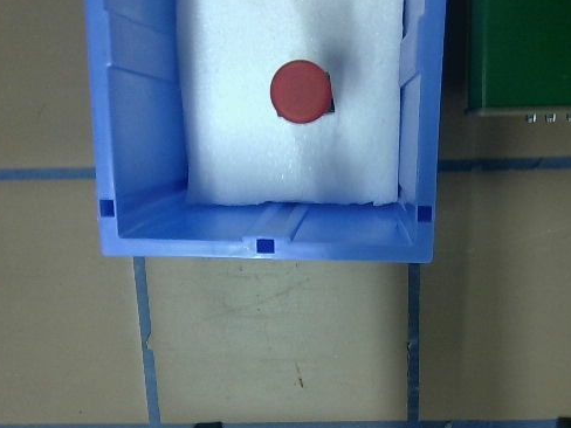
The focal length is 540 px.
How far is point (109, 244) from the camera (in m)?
0.325
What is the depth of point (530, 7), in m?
0.356
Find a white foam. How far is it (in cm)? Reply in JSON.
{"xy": [245, 21], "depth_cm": 39.8}
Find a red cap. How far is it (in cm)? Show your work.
Pixel: (300, 87)
Edges: (301, 60), (301, 123)
Span in the image = 123 - 60 = 63 px
Physical span: about 3.8 cm
Depth = focal length * physical span / span in the image = 540 * 3.8 / 63 = 32.6 cm
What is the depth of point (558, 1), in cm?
35.5
